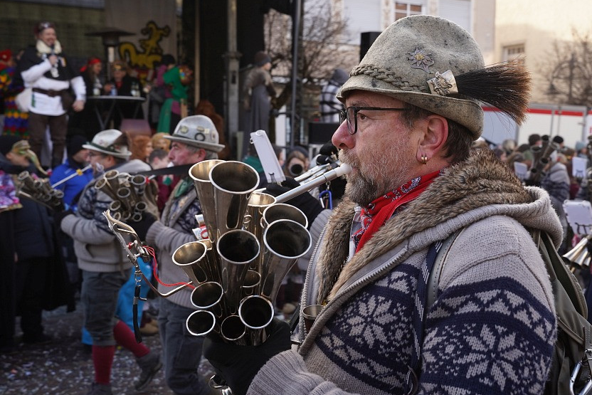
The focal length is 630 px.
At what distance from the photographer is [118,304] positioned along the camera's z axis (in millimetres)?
5908

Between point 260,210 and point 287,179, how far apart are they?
3.91 feet

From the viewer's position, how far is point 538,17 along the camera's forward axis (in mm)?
29623

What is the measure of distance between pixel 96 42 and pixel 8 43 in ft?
5.72

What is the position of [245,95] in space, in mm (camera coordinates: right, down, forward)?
(-845, -1710, 10675)

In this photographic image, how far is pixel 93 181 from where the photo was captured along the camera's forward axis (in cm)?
529

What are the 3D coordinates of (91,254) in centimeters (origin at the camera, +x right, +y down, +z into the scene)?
(-163, 46, 513)

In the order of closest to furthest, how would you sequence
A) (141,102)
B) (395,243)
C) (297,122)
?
(395,243)
(297,122)
(141,102)

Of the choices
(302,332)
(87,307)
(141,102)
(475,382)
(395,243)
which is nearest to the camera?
(475,382)

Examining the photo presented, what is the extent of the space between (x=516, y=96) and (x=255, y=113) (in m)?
8.55

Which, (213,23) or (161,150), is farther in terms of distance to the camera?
(213,23)

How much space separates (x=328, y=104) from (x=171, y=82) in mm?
4195

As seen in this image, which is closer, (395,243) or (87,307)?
(395,243)

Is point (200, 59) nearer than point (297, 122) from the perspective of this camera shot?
No

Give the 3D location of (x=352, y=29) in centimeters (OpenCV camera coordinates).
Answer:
(216, -638, 2413)

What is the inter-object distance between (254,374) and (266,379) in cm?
6

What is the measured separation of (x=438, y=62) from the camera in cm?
171

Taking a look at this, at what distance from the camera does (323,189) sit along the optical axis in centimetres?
441

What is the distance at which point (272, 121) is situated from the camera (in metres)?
11.3

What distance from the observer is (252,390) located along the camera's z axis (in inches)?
62.7

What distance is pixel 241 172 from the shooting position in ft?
5.96

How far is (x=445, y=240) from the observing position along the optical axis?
156cm

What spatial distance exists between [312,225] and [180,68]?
9.34 m
